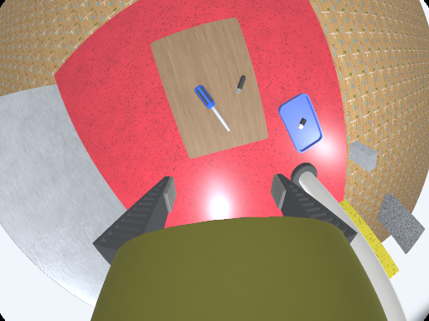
### Distance the end effector must still advance to come level with the tray at (293, 119) (centimeters)? Round it. Say it as you would aloud.
thirty-one centimetres

### Relative to my fingertips, how far to the side is the tray at (293, 119) (centimeters)? Round it. Say it as you would aloud.
right: twenty centimetres

